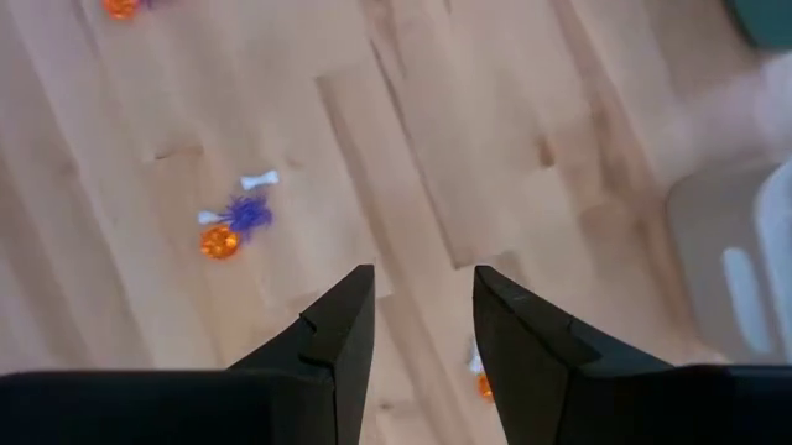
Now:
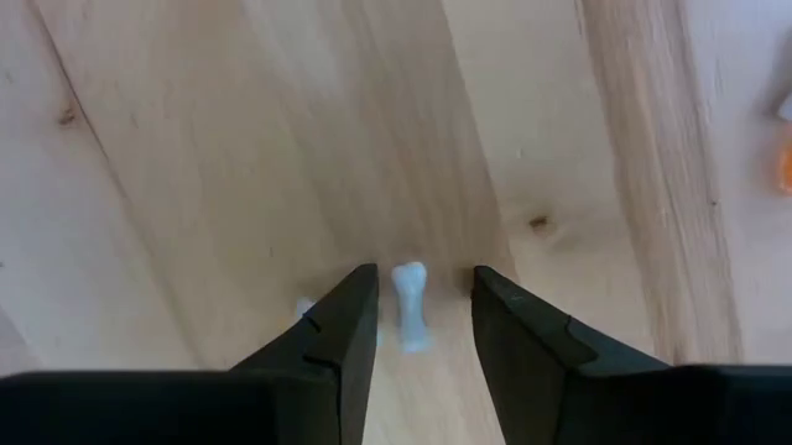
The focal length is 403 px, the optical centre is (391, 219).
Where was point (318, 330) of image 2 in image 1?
on the gripper
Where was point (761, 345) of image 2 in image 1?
out of view
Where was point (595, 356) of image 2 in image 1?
on the gripper
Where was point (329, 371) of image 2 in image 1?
on the gripper
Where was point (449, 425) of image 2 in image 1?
out of view
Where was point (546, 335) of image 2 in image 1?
on the gripper
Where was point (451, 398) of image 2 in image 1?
out of view
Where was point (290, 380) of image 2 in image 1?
on the gripper
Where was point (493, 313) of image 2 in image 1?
on the gripper
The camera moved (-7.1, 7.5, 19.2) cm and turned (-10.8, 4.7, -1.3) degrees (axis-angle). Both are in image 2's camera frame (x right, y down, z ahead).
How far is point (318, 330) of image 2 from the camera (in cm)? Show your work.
Match in image 1: it moves with the camera, so can't triangulate
Depth by eye ≈ 6.8 cm
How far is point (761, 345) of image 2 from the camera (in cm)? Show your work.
Match in image 1: out of view, so can't triangulate
Depth by eye ≈ 11.8 cm
